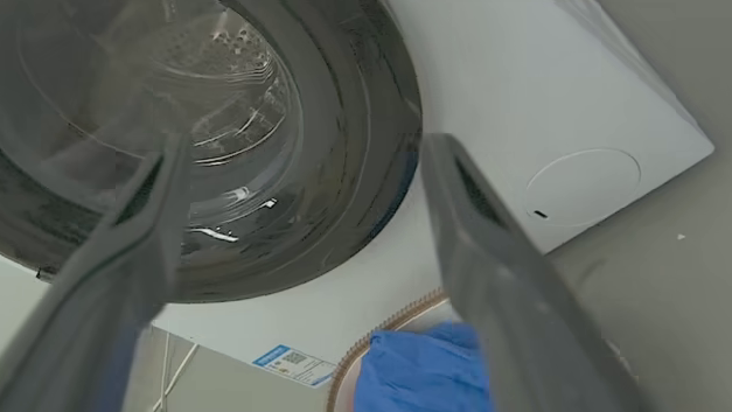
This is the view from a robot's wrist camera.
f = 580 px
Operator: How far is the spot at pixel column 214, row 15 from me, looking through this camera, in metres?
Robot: 0.478
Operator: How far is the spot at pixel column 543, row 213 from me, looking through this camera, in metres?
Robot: 0.639
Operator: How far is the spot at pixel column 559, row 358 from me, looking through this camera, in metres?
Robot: 0.075
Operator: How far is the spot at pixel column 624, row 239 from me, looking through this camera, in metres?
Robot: 0.668
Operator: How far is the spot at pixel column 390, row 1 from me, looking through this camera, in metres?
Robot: 0.439
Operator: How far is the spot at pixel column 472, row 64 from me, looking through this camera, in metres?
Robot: 0.490
